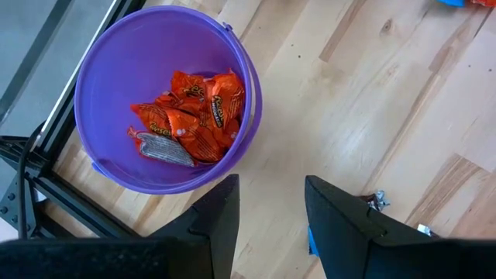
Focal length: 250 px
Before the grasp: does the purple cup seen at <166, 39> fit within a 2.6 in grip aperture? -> no
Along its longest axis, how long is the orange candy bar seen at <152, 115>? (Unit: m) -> about 0.043 m
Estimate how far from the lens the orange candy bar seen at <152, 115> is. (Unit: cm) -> about 25.8 cm
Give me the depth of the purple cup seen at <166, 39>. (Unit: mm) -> about 229 mm
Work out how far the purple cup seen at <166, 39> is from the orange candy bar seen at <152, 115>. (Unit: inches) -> about 3.0 in
